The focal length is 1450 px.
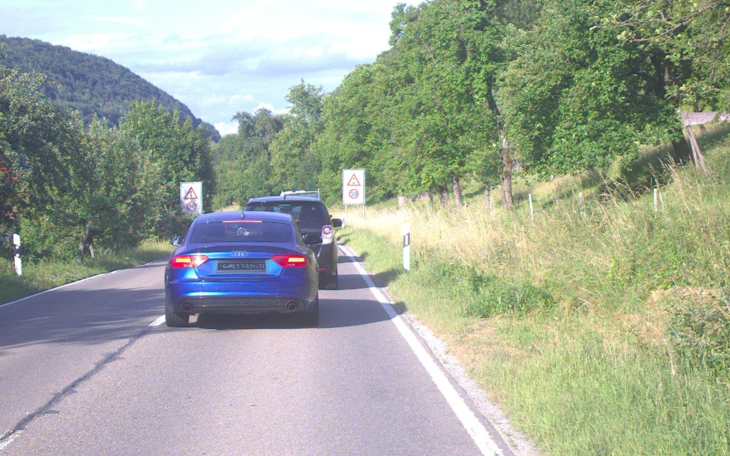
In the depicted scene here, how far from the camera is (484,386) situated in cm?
1219

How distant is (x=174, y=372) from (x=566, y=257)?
12048mm

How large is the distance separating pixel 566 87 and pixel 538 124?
121 cm

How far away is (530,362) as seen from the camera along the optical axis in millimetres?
13456

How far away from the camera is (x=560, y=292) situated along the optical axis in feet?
62.1

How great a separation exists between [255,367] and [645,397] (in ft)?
15.7

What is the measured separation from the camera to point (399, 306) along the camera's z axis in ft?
68.1

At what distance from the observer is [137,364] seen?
530 inches

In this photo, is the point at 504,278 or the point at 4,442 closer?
the point at 4,442

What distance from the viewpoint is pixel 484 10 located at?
4289 cm

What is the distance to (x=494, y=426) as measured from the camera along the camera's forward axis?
32.7ft

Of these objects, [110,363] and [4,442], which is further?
[110,363]

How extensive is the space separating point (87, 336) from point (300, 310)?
2.43m

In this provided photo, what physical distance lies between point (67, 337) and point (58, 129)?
81.7 ft

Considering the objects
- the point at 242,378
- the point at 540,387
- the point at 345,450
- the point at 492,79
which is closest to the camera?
the point at 345,450

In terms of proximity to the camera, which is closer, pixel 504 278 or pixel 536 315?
pixel 536 315

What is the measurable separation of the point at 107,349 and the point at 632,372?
674cm

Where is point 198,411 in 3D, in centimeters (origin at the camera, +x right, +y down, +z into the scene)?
(-120, 131, 1042)

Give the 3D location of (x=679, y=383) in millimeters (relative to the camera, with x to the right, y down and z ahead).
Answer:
(1942, 951, 8966)

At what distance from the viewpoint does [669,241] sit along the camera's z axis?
63.7 ft

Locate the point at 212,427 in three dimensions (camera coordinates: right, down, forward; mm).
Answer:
(-1027, 1328, 9723)

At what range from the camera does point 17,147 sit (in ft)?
125

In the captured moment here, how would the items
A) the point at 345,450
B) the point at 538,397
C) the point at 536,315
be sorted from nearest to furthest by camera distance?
the point at 345,450
the point at 538,397
the point at 536,315
